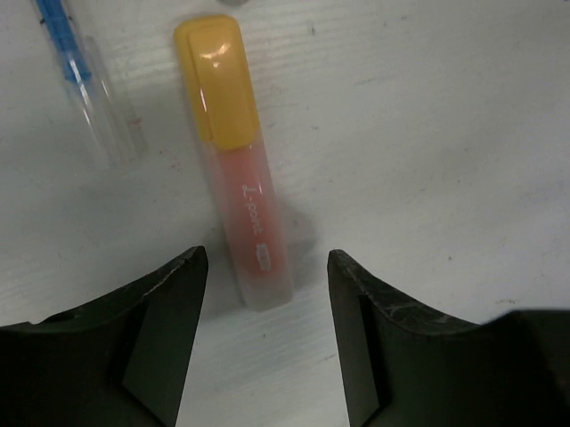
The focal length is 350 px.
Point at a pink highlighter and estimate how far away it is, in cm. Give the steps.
Location: (241, 170)
Opposite edges: (203, 169), (266, 155)
Span in pixels = √((266 − 203)² + (169 − 155)²) = 65 px
Actual span ≈ 2.6 cm
Distance = focal length × actual span ÷ span in pixels = 350 × 2.6 ÷ 65 = 14.0 cm
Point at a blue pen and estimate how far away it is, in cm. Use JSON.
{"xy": [78, 67], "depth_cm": 11.7}
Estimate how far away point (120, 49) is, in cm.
12.3
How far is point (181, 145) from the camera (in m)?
0.137
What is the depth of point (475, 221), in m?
0.183
